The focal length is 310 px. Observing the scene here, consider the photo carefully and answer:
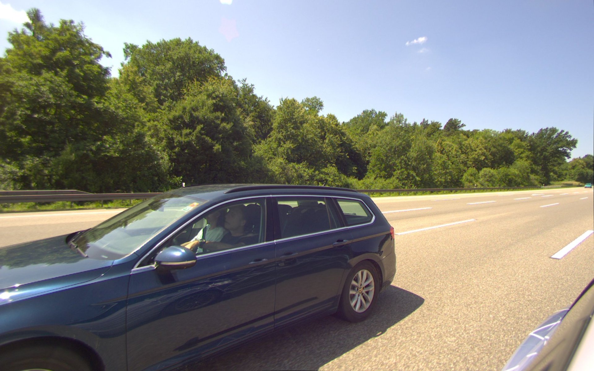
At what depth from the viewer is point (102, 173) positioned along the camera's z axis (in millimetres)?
21278

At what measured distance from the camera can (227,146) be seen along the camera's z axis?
28.0 meters

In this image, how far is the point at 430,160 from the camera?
1876 inches

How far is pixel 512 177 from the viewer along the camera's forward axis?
7989 centimetres

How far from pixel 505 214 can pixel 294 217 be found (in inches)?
554

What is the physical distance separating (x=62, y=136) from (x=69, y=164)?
2063mm

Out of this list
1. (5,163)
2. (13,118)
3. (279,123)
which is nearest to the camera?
(5,163)

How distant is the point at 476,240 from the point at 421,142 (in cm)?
4273

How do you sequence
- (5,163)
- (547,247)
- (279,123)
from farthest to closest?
1. (279,123)
2. (5,163)
3. (547,247)

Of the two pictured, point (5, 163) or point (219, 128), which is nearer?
point (5, 163)

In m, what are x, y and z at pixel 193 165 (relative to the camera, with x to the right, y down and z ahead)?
(-8.20, -1.28, 25.33)

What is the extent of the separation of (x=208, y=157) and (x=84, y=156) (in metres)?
8.33

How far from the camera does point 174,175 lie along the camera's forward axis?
76.6ft

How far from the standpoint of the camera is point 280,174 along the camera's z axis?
31.1 meters

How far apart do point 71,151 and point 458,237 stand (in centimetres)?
2151

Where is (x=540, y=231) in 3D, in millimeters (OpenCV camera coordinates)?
(7699, 1477, 9550)

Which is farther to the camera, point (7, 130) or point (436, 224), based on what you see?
point (7, 130)

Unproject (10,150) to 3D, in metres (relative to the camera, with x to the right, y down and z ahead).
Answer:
(-18.60, -1.97, 20.22)

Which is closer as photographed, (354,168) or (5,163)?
(5,163)

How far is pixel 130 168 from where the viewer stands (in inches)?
837

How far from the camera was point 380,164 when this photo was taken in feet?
160

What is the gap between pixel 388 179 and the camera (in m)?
45.3

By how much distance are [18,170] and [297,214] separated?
20.8 metres
